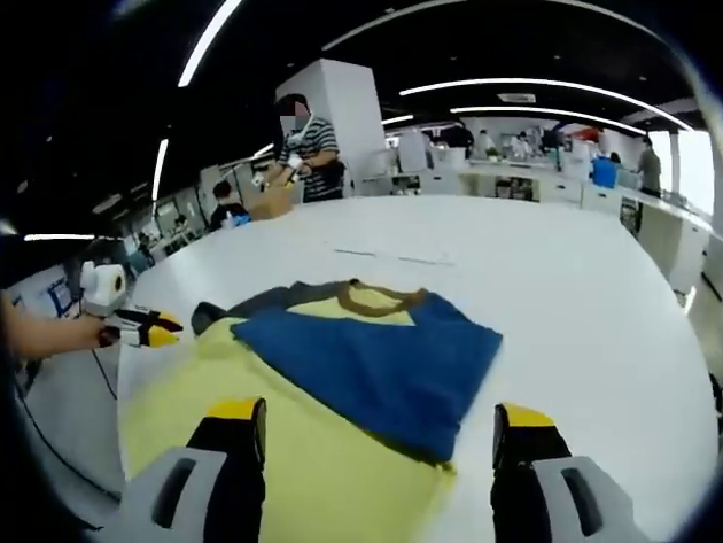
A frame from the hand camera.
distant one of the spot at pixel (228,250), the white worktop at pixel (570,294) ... the spot at pixel (228,250)
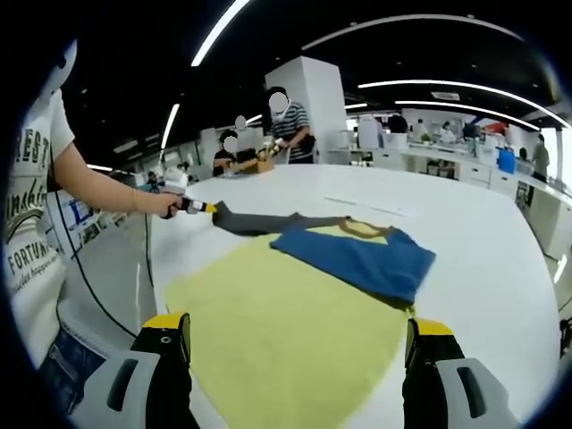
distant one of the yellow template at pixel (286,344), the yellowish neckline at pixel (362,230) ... the yellowish neckline
